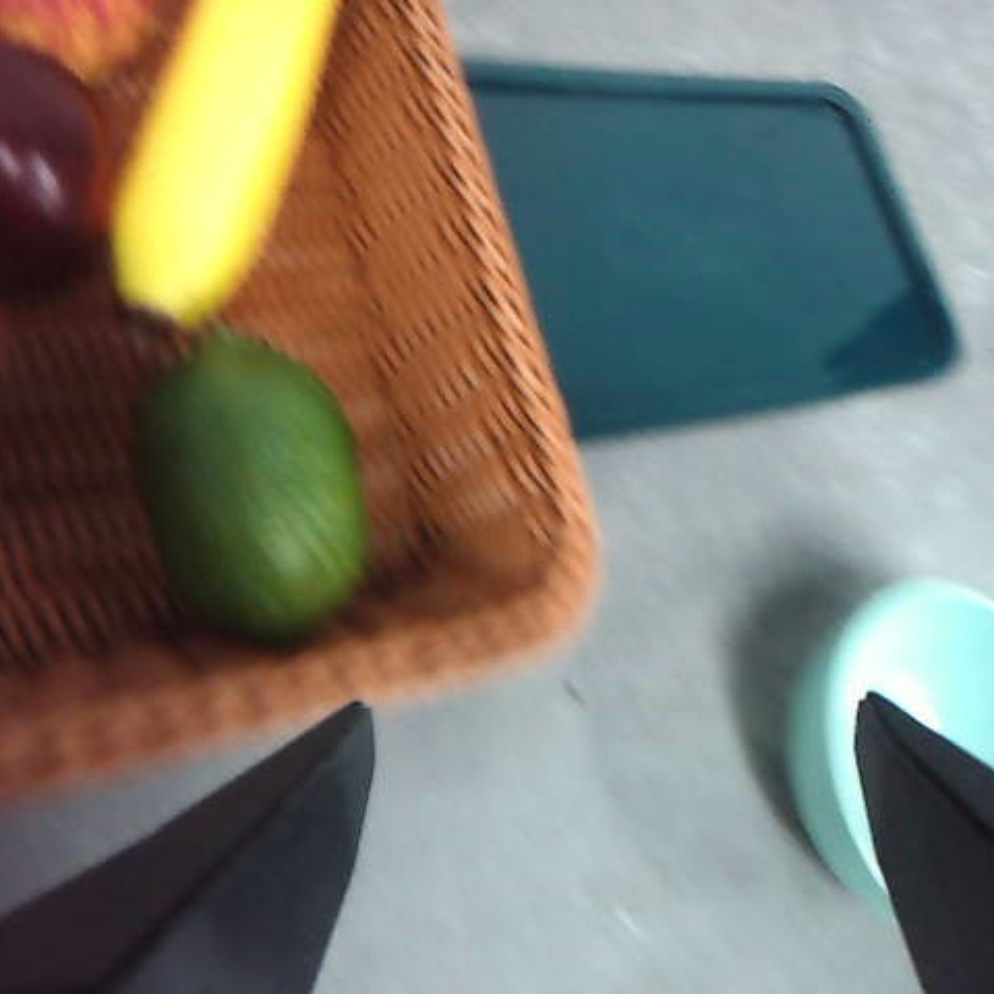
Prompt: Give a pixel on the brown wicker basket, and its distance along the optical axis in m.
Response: (469, 425), 0.292 metres

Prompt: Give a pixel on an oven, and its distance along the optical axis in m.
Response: There isn't an oven in this view.

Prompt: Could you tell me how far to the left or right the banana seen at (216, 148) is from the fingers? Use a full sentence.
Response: Relative to the jaws, the side-to-side position of the banana seen at (216, 148) is 0.117 metres left.

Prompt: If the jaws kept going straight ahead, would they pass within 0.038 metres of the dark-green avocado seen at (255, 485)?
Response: No

